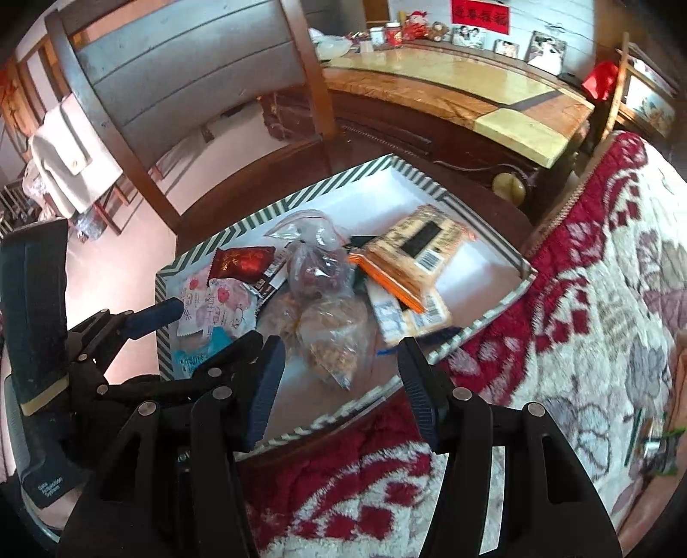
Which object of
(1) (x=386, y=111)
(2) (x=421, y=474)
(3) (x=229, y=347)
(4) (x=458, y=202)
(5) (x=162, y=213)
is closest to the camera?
(3) (x=229, y=347)

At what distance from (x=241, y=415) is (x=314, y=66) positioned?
0.462m

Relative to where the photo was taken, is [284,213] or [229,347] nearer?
[229,347]

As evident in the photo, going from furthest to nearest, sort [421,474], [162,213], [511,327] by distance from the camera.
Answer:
[162,213]
[511,327]
[421,474]

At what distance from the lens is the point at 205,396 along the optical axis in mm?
71

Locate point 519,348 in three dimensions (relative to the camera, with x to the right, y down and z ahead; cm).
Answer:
(16.4, 6.1, 19.6)

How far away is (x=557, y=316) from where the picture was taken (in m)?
0.196

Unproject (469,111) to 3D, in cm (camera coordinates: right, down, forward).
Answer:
(25.4, -33.3, 39.7)

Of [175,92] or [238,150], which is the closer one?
[175,92]

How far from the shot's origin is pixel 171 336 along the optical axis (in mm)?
229

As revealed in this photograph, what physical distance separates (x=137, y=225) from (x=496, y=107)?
1807 millimetres

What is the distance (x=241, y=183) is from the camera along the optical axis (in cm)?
39.2

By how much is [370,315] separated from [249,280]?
119 millimetres

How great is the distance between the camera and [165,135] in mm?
282

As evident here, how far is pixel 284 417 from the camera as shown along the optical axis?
0.187 metres

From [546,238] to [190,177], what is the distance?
67.95 inches

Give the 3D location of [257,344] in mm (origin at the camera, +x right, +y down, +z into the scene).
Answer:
(-50, 38, 152)

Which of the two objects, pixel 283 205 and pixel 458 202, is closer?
pixel 458 202

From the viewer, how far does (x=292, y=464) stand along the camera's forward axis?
18.2 cm

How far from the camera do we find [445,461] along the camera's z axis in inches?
6.25

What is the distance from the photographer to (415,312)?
0.643 ft

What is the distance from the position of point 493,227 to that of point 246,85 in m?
0.404

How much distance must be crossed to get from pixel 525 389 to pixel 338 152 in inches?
16.08
